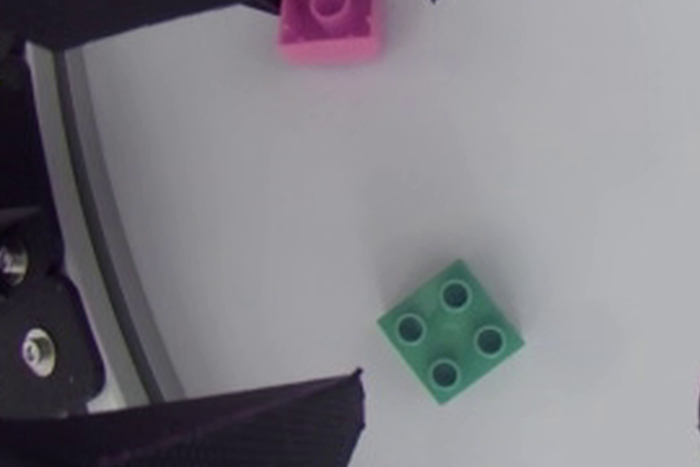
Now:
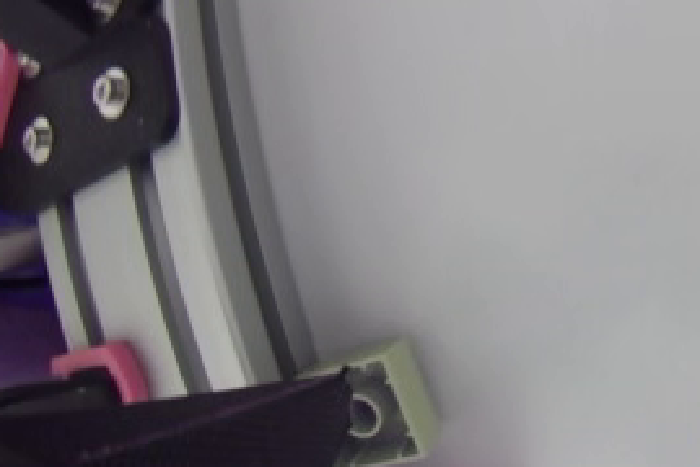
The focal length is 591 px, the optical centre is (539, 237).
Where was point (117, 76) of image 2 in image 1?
[41, 337]
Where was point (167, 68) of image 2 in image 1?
[84, 327]
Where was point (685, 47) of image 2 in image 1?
[528, 238]
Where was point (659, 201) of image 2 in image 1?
[528, 375]
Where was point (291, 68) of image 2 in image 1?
[188, 300]
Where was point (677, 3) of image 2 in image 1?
[516, 198]
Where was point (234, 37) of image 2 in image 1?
[131, 275]
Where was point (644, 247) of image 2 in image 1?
[523, 416]
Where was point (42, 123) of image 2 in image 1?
out of view
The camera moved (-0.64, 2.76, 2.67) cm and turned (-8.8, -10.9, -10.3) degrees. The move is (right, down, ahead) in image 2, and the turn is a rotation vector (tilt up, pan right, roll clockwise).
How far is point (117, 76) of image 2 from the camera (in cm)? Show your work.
Match in image 1: (41, 337)
Lens distortion: too large to triangulate
Estimated depth ≈ 12.8 cm
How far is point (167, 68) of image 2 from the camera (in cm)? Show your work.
Match in image 1: (84, 327)
Lens distortion: too large to triangulate
Estimated depth ≈ 13.0 cm
